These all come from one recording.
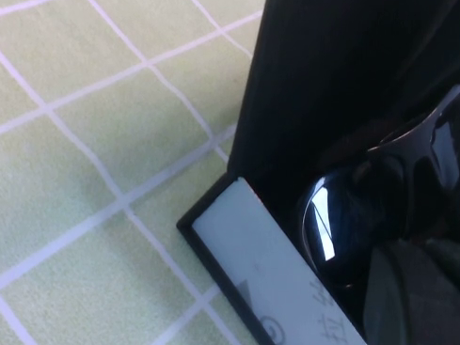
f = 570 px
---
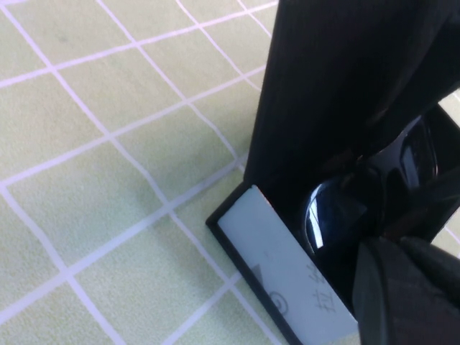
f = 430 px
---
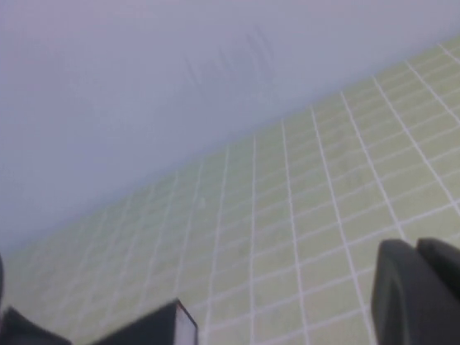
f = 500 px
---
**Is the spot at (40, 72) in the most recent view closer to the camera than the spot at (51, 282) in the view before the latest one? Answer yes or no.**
no

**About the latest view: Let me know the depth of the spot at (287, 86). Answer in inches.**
roughly 30.0 inches

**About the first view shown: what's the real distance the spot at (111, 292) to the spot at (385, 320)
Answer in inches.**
roughly 4.0 inches

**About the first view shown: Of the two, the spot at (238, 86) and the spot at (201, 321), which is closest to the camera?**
the spot at (201, 321)

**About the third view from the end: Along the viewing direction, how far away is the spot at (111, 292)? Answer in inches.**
roughly 6.4 inches

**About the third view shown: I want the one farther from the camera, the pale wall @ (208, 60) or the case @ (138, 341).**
the pale wall

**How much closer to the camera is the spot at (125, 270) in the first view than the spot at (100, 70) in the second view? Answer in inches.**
1.4 inches

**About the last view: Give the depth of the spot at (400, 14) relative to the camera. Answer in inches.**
roughly 27.6 inches

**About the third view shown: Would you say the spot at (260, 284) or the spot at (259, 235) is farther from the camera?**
the spot at (259, 235)

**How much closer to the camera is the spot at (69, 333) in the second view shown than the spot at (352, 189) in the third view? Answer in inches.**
15.6 inches

